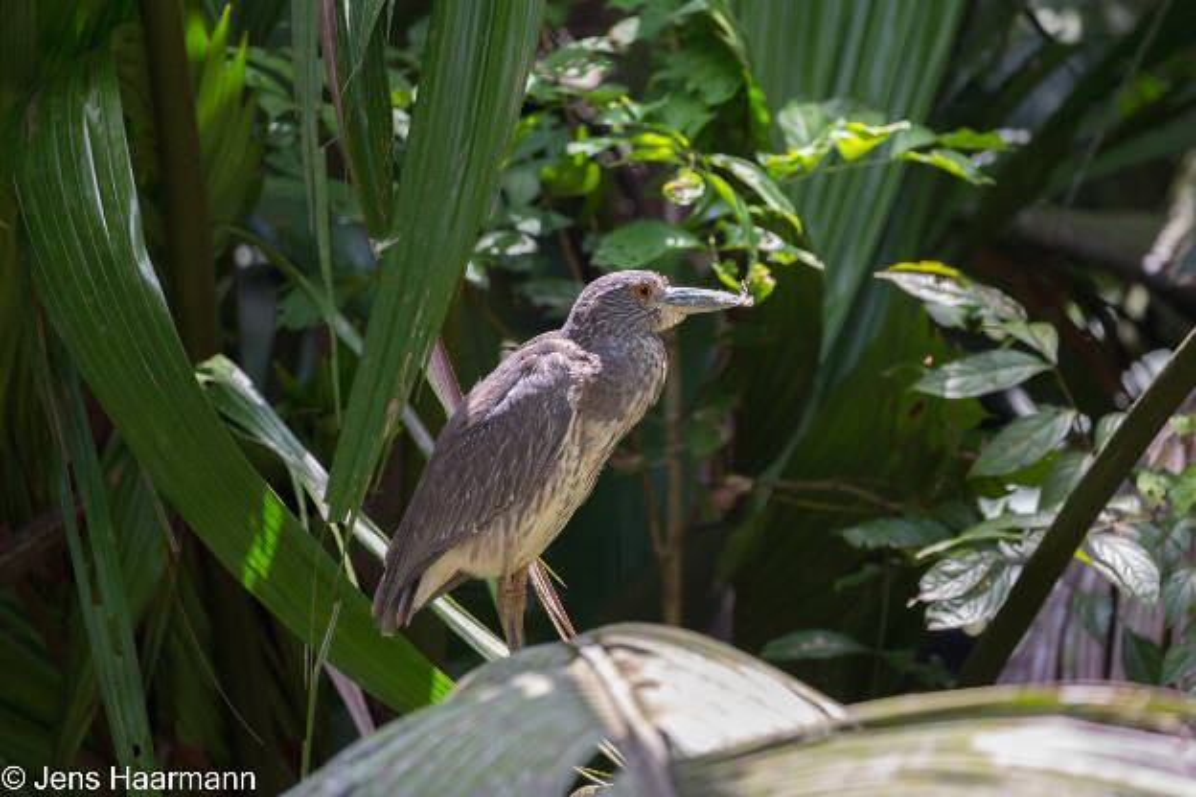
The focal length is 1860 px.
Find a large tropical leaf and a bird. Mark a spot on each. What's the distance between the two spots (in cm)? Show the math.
Large tropical leaf: pixel (167, 387), depth ~ 123.4 cm
Bird: pixel (535, 447), depth ~ 126.4 cm
Gap across the image ~ 24.6 cm
Depth gap = 126.4 - 123.4 = 3.0 cm
Distance = sqrt(gap across the image**2 + depth gap**2) = sqrt(24.6**2 + 3.0**2) = 24.8 cm
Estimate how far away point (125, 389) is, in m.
1.235
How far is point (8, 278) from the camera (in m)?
1.407
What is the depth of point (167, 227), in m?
1.466
